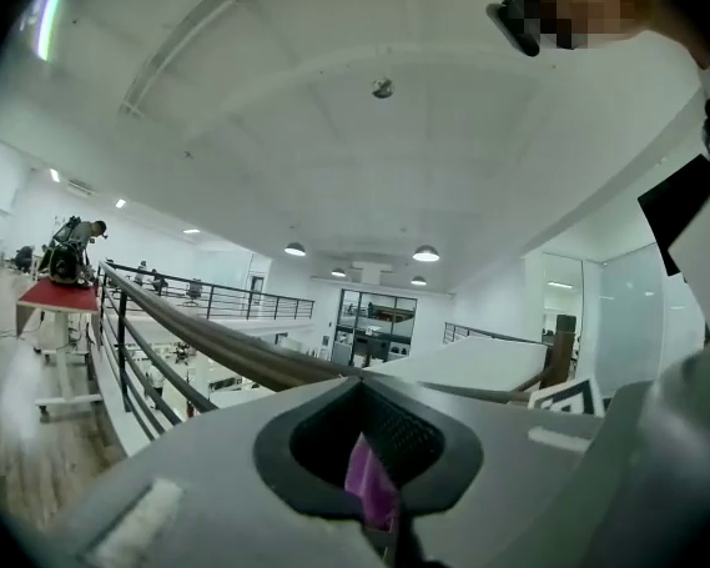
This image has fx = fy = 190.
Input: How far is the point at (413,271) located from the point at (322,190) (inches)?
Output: Just about 171.1 inches.
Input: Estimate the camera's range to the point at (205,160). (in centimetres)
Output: About 264.8 centimetres from the camera.
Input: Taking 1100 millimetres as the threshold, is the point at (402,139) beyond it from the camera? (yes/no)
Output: Yes.
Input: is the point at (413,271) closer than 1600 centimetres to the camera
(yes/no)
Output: Yes.
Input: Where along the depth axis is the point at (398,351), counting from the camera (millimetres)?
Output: I'd say 7142 millimetres.
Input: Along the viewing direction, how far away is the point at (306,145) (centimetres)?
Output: Depth: 262.3 centimetres.
